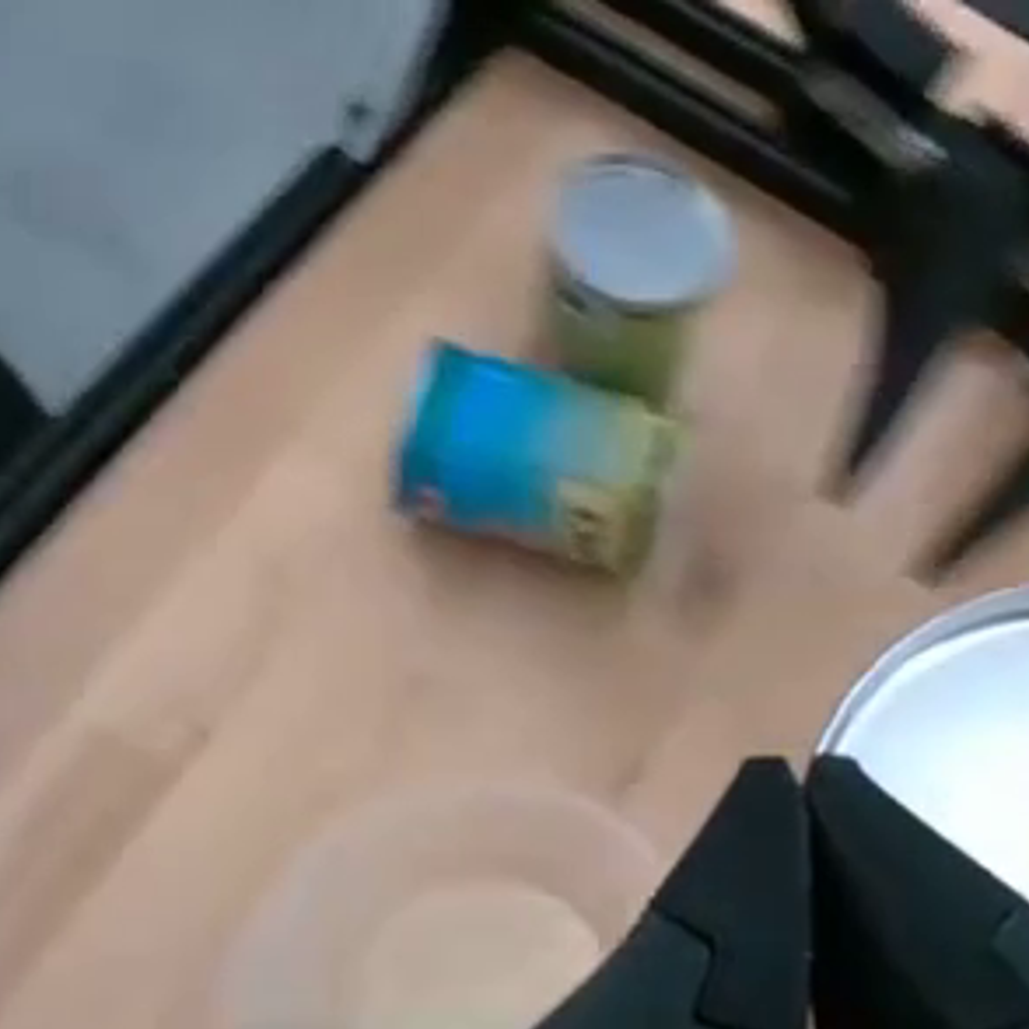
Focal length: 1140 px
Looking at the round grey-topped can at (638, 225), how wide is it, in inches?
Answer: Approximately 2.3 in.
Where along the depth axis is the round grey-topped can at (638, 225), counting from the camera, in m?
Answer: 0.404 m, roughly.
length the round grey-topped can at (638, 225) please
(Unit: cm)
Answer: 8.2 cm or so.
